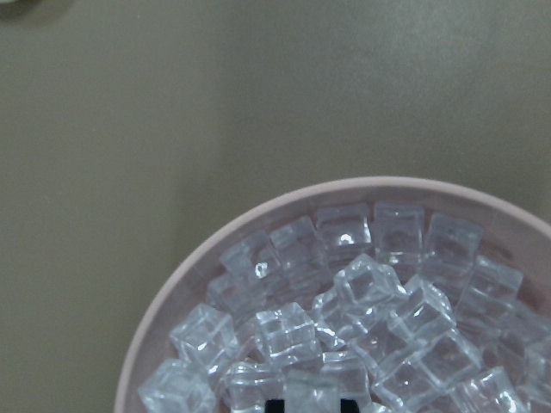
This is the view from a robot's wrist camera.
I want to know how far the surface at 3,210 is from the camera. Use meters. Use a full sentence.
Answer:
From where the picture was taken, the surface at 3,210 is about 0.261 meters away.
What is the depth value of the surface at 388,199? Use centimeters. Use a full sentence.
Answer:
The range from the camera to the surface at 388,199 is 15.5 centimeters.
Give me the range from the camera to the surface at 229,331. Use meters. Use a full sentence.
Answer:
The distance from the camera to the surface at 229,331 is 0.184 meters.
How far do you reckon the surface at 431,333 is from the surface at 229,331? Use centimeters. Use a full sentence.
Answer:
The straight-line distance between the surface at 431,333 and the surface at 229,331 is 9.2 centimeters.
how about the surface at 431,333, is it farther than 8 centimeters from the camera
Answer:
yes
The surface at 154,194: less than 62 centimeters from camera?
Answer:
yes
